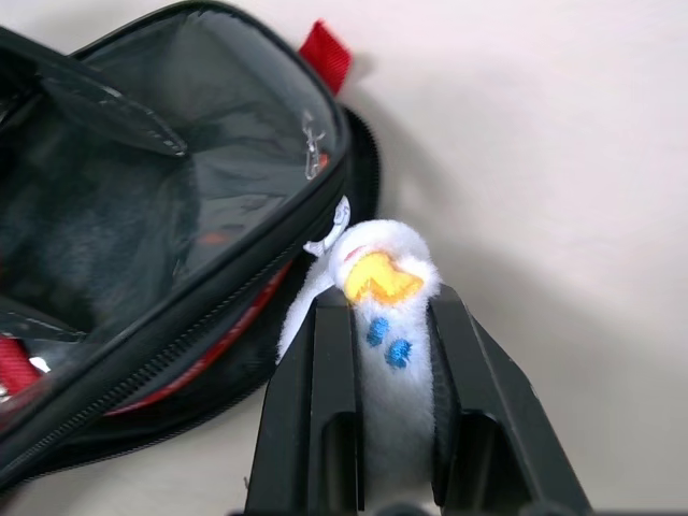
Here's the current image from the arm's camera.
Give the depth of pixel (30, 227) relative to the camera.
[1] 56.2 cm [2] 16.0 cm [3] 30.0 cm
2
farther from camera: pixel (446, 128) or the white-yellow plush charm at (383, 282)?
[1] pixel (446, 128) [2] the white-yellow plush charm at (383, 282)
1
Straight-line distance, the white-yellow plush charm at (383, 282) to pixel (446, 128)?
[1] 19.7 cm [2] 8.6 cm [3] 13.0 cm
3
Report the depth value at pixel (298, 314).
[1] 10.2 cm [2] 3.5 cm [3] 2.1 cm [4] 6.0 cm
1
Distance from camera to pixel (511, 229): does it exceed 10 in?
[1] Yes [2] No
2
